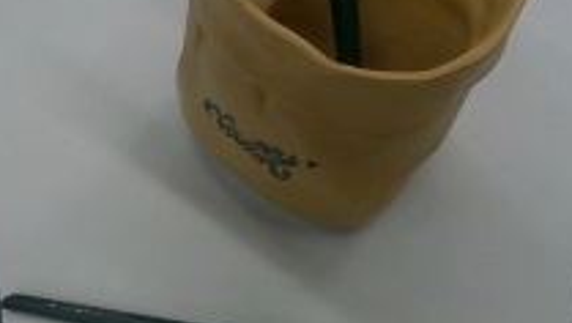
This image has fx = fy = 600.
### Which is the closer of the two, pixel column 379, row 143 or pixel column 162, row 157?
pixel column 379, row 143

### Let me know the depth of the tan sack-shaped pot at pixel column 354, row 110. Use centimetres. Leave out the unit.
13.5

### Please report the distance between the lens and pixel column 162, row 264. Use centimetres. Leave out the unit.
17.9

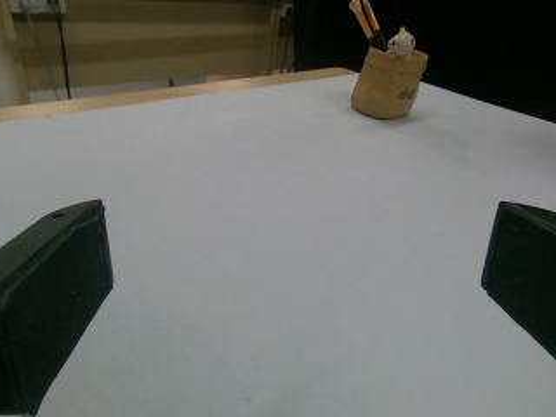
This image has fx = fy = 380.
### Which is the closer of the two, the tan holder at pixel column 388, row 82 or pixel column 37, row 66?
tan holder at pixel column 388, row 82

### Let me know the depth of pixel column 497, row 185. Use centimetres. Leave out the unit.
36.9

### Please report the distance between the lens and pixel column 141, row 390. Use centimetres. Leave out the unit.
15.5

